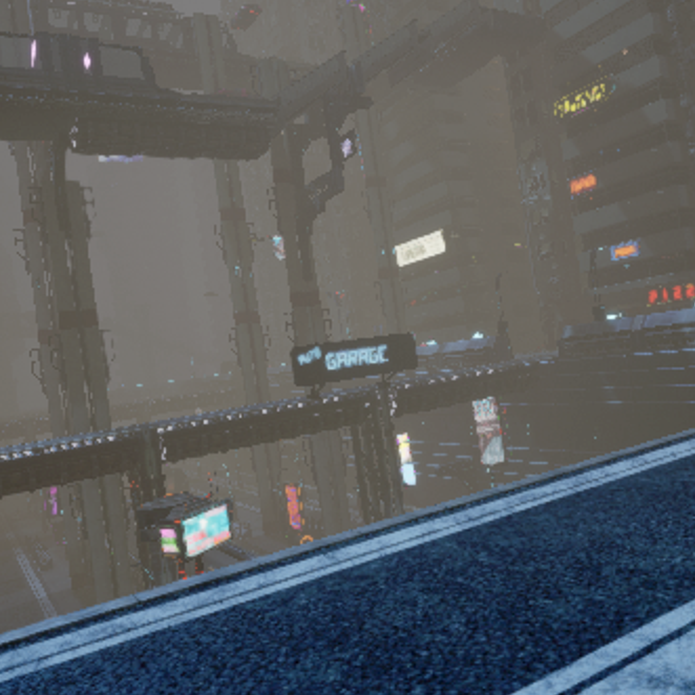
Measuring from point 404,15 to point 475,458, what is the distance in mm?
49788

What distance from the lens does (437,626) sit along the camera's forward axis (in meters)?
4.84

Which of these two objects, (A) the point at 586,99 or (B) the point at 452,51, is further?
(B) the point at 452,51

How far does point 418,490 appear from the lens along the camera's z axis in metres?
59.7

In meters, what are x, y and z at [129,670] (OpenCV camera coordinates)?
(-1.57, 2.32, 4.81)

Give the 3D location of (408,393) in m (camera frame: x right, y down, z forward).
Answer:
(3.62, 2.75, 40.09)

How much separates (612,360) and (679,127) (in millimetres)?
19235

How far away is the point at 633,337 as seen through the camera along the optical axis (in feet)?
131

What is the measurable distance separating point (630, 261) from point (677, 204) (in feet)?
17.1

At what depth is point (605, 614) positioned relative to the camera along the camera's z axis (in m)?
4.67

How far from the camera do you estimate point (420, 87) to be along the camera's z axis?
62620mm

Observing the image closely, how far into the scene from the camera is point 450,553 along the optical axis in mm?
6486

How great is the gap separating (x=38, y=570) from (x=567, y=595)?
198 feet

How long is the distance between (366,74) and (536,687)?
47342 mm

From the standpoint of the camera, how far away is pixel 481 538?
6822mm

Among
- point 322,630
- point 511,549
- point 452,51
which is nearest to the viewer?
point 322,630

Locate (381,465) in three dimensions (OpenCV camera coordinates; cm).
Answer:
(196, 687, 3937)

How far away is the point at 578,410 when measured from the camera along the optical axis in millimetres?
43470

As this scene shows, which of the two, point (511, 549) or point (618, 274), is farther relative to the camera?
point (618, 274)

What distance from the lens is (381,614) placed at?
5216 millimetres

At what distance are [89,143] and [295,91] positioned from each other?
44.7 ft

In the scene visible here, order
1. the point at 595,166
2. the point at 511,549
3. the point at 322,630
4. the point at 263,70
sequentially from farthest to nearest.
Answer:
the point at 595,166, the point at 263,70, the point at 511,549, the point at 322,630

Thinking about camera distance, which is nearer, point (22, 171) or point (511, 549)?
point (511, 549)
